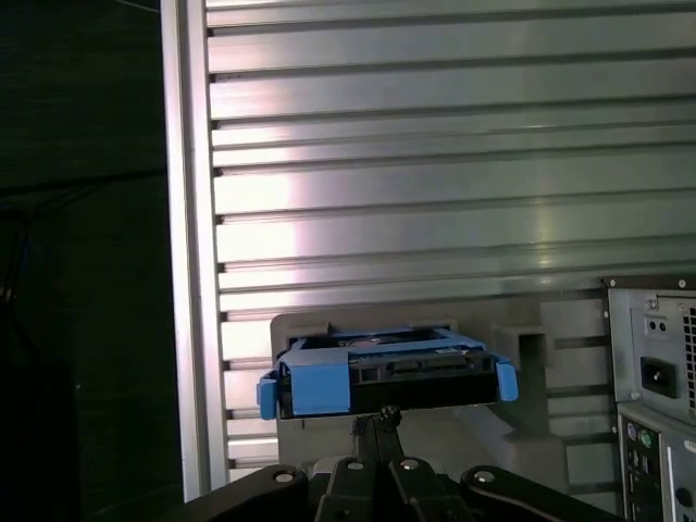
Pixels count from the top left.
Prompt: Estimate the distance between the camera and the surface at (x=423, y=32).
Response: 0.354 m.

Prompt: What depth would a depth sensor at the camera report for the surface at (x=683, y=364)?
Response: 0.285 m.

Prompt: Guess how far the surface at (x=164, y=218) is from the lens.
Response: 1.101 m.

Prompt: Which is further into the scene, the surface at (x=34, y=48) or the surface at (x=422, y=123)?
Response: The surface at (x=34, y=48).

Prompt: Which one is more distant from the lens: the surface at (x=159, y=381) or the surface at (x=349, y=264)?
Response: The surface at (x=159, y=381).

